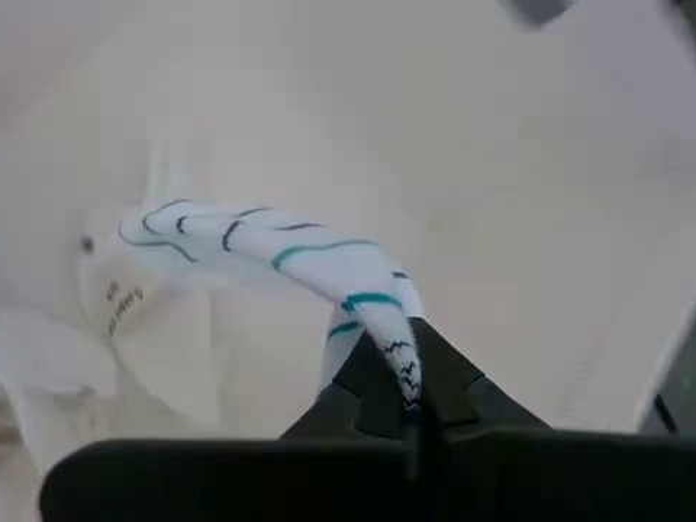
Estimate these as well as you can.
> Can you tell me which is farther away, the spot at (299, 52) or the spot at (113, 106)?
spot at (299, 52)
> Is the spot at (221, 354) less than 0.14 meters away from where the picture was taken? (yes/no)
No.
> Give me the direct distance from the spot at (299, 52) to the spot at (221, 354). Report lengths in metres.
0.234
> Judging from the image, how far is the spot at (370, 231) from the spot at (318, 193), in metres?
0.051
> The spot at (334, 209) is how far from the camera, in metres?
0.372
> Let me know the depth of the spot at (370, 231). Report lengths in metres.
0.378
